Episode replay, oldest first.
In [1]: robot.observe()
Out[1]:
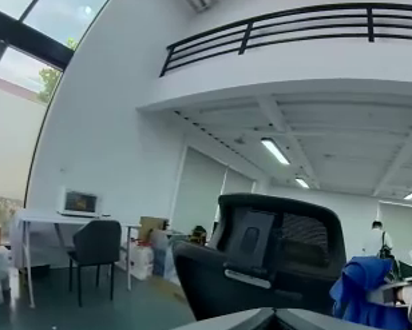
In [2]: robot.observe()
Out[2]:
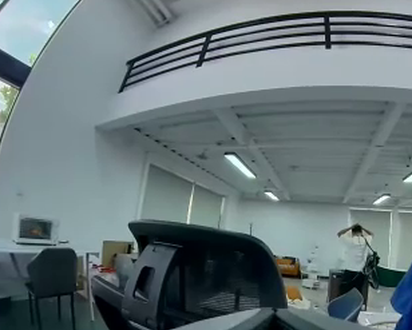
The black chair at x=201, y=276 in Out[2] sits 0.28 meters from the camera.
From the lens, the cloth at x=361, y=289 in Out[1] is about 0.18 meters away.
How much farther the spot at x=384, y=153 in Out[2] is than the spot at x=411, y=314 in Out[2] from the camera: 2.30 meters.
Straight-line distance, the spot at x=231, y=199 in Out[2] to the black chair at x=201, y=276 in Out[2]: 5.44 meters.
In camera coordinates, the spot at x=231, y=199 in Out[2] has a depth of 5.62 meters.
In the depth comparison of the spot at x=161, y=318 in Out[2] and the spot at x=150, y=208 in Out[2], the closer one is the spot at x=161, y=318 in Out[2].
